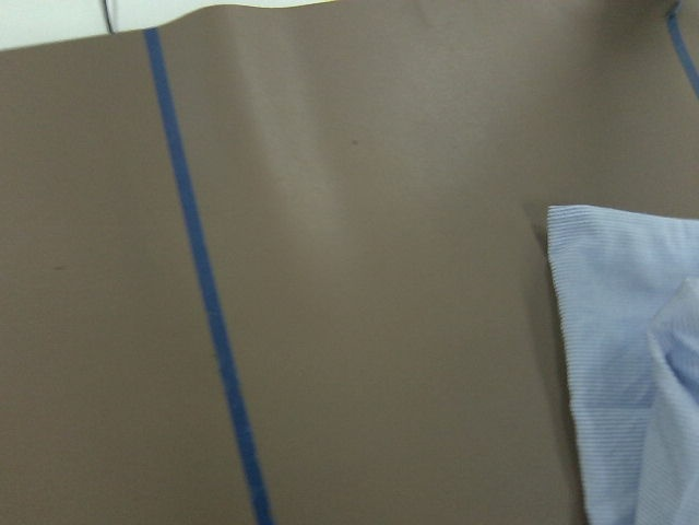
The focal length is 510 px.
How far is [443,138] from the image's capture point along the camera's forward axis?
385 millimetres

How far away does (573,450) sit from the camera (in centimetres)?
32.5

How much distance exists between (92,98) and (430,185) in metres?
0.254

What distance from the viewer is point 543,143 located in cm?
38.3

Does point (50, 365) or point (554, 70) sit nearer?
point (50, 365)

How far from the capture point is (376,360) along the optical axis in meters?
0.339

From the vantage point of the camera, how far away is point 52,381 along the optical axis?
31.0 centimetres

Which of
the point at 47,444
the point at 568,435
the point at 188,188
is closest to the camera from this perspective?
the point at 47,444

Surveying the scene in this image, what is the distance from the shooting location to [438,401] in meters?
0.332

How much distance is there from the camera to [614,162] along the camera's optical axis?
0.379m

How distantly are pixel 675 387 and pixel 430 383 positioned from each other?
0.153 m

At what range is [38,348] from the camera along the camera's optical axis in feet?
1.033

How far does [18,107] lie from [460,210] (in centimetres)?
32.4

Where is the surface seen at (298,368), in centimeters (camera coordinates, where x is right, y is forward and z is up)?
(-3.4, 33.8, -6.8)

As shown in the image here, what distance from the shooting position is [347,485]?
319 millimetres

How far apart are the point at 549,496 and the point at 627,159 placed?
247 mm

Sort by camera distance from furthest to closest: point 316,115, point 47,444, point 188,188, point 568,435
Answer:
1. point 316,115
2. point 188,188
3. point 568,435
4. point 47,444

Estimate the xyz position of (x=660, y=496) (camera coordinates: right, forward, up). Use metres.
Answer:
(0.186, 0.302, -0.138)

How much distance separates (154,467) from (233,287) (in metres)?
0.122

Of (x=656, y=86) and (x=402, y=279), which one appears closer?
(x=402, y=279)

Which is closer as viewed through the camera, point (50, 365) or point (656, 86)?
point (50, 365)

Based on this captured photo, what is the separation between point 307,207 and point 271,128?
0.071 meters

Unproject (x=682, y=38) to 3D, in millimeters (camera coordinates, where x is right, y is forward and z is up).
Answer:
(269, 409, 184)
